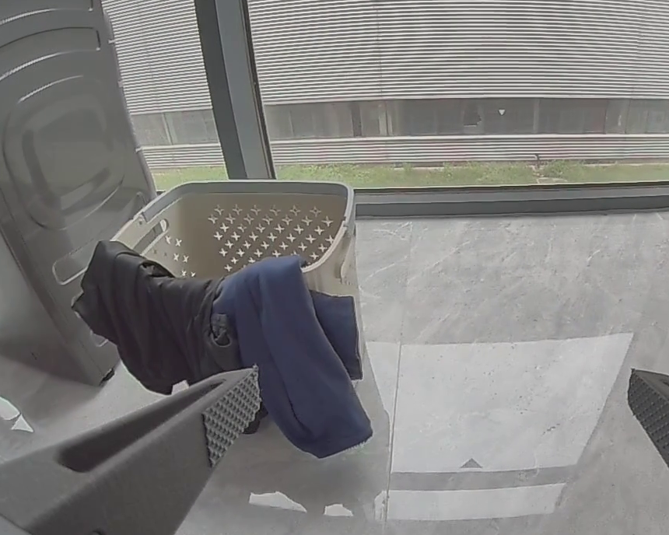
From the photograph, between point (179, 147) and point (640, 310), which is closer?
point (640, 310)

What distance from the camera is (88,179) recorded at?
2.542 ft

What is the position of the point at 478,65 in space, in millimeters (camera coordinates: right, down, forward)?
(390, -556, 976)

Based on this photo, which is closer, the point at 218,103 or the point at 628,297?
the point at 628,297

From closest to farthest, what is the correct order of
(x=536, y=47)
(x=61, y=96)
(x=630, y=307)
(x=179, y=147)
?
(x=61, y=96)
(x=630, y=307)
(x=536, y=47)
(x=179, y=147)

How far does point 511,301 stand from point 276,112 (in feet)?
2.863

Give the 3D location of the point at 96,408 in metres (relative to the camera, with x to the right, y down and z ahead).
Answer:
(-0.499, 0.307, 0.819)

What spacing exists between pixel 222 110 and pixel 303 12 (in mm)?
355

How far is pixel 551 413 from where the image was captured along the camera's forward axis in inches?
25.66

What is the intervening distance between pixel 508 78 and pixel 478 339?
28.66 inches

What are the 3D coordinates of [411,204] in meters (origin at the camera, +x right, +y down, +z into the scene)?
(0.234, -0.188, 1.213)

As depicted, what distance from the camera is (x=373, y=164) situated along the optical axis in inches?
48.95

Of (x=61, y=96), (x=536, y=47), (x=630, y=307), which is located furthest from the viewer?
(x=536, y=47)

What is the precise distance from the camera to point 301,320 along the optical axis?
522 mm

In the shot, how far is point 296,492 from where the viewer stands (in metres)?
0.646

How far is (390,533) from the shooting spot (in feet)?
1.866

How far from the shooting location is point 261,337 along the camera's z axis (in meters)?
0.538

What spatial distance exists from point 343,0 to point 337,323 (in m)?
0.876

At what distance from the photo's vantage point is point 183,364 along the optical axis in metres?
0.630

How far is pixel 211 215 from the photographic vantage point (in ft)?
2.651

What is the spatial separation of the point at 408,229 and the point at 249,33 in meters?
0.748

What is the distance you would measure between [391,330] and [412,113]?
638 mm
